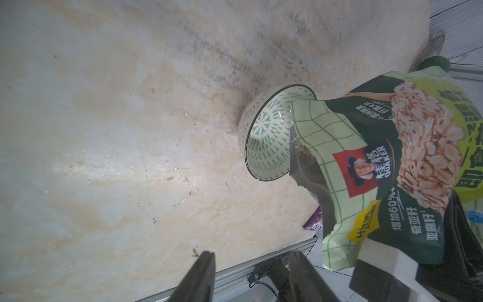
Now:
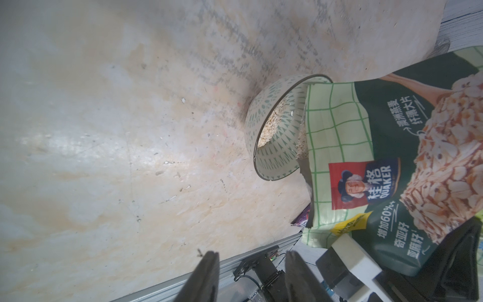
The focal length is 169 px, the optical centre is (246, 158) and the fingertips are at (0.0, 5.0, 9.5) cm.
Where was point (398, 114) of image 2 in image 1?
[368, 111]
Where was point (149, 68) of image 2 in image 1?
[157, 91]
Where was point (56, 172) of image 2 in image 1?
[89, 180]
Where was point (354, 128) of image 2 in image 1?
[339, 127]
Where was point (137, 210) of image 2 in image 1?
[153, 212]
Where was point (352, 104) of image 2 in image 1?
[329, 113]
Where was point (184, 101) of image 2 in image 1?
[187, 115]
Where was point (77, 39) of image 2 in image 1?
[104, 76]
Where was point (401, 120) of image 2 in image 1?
[373, 114]
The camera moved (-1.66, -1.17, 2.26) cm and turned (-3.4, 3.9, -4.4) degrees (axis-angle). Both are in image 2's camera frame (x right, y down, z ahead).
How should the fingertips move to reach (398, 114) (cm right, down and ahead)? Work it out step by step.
In image 1: (368, 111)
Lens distortion: small
With the camera's turn undone = (368, 111) rotated by (3.4, -3.9, 4.4) degrees = (357, 111)
Shift in x = 357 − 398 = -41 px
Pixels from centre = 357 − 246 = 111 px
Depth = (focal length × move right − pixels from centre × move ahead) / shift = (169 × (-1.66) − 111 × 2.26) / (-41) = (-280.54 − 250.86) / (-41) = -531.4 / (-41) = 13.0 cm
Right of the camera = (x − centre x) × depth / focal length = (398 − 246) × 13.0 / 169 = 11.7 cm
Down from the camera = (y − centre y) × depth / focal length = (114 − 158) × 13.0 / 169 = -3.4 cm
Offset = (right, down, depth) − fingertips = (11.7, -3.4, 13.0) − (0.0, 5.0, 9.5) = (11.7, -8.4, 3.5) cm
Would the fingertips close on that exact spot? no
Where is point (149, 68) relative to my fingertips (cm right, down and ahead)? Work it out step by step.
In image 1: (157, 91)
Lens distortion: small
With the camera's turn undone = (157, 91) rotated by (3.4, -3.9, 4.4) degrees = (145, 69)
Shift in x = 145 − 149 = -4 px, too small to triangulate
Depth ≈ 12.6 cm
Right of the camera ≈ -7.3 cm
Down from the camera ≈ -6.4 cm
Offset = (right, down, depth) − fingertips = (-7.3, -6.4, 12.6) − (0.0, 5.0, 9.5) = (-7.3, -11.4, 3.1) cm
Would the fingertips close on that exact spot? no
